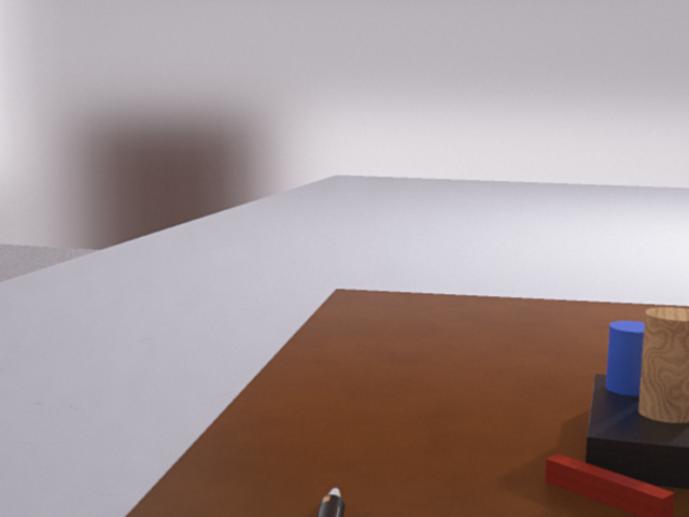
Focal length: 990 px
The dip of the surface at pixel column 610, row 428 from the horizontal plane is 0°.
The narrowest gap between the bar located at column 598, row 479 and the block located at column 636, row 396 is 0.4 in.
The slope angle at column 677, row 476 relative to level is 90°.
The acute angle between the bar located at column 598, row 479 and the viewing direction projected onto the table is 43°.
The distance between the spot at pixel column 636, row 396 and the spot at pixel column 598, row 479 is 4.2 in.
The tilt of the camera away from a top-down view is 80°.
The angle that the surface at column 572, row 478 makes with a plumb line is 0°.
